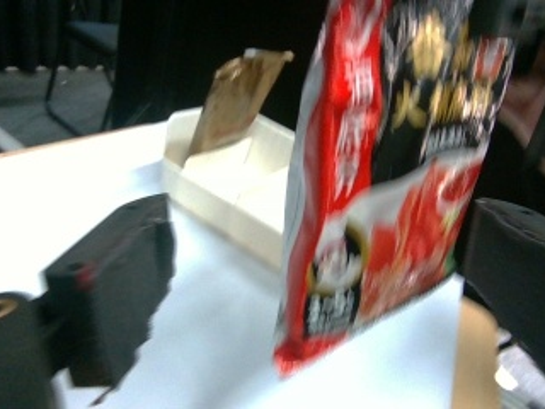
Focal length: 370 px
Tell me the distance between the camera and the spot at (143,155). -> 19.5 in
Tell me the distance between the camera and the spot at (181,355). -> 10.8 in
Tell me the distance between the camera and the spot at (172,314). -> 11.9 in
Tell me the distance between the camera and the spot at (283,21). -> 40.3 in
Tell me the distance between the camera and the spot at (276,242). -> 14.4 in
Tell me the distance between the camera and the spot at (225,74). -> 13.2 in
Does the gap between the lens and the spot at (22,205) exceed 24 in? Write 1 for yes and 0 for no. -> 0
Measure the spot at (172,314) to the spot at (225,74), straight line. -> 8.4 in
